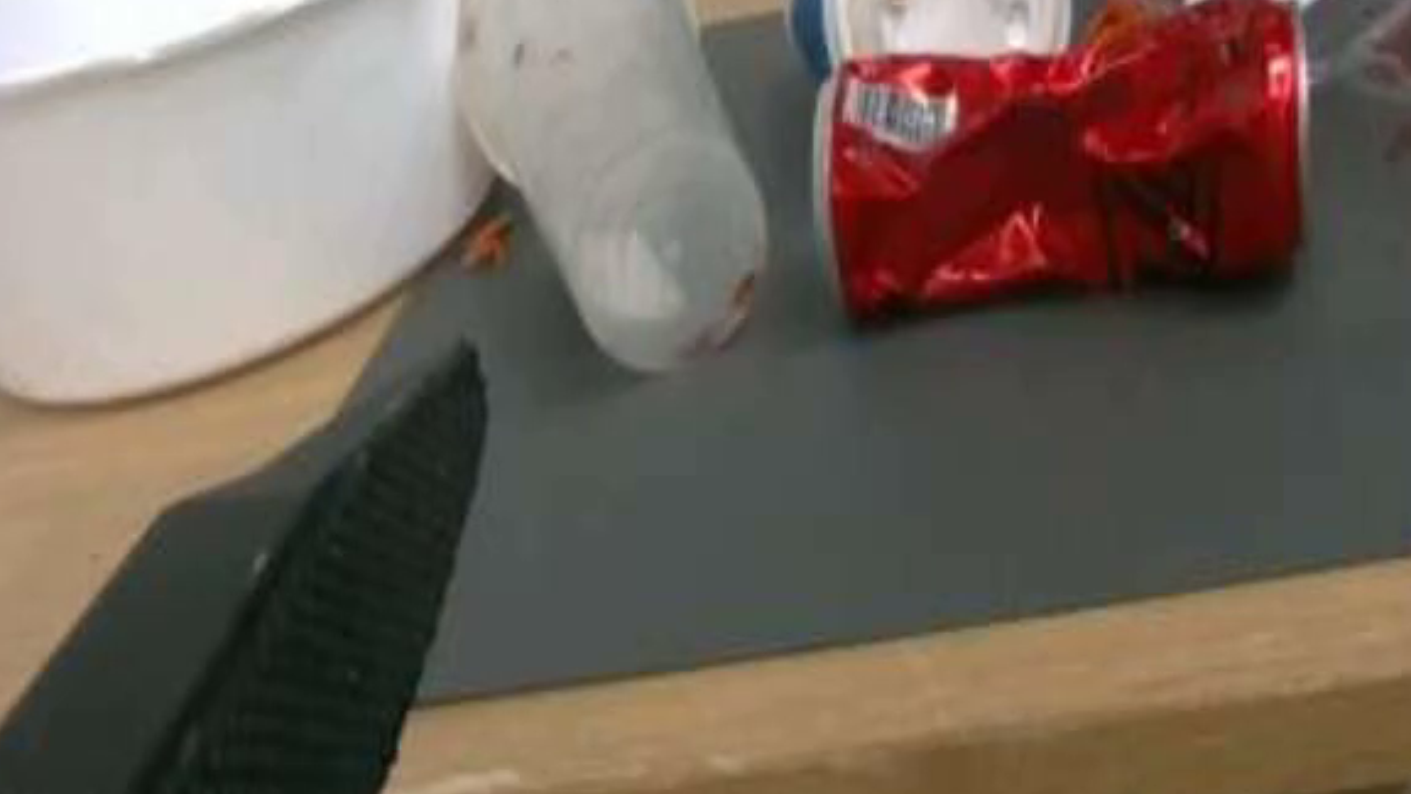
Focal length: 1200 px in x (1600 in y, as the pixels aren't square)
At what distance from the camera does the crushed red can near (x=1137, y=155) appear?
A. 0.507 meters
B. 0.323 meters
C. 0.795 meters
B

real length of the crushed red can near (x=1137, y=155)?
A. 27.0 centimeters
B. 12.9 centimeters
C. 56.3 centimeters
B

